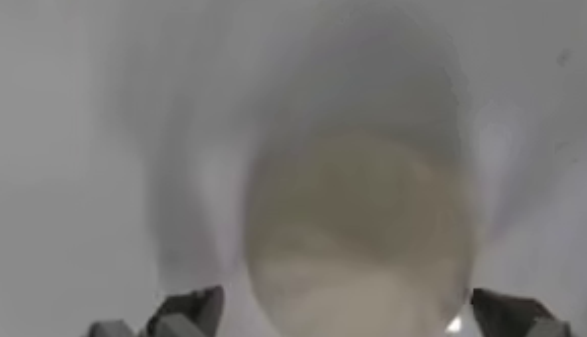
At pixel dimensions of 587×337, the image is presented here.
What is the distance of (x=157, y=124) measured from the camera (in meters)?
0.251

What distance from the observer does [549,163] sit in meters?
0.248

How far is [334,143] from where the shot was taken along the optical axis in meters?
0.242

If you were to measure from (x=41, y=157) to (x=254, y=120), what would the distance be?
0.273 feet

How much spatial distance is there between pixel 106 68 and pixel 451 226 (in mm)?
142

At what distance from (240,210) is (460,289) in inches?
3.36

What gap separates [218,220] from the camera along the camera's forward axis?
0.247 meters

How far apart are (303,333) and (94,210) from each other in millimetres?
91

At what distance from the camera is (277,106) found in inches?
9.58

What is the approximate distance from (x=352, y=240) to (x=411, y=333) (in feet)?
0.130

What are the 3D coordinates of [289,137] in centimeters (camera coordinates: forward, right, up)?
(24.6, -0.1, 1.2)

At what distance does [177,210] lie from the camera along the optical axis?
0.807ft

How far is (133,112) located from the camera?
0.254 m

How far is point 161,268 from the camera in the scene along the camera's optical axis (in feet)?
0.819

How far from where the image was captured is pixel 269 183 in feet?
0.802

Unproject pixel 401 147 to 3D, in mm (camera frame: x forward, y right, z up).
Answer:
(244, 40, 8)

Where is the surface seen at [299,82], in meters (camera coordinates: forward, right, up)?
(0.243, 0.002, 0.032)

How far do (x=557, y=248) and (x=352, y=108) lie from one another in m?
0.094
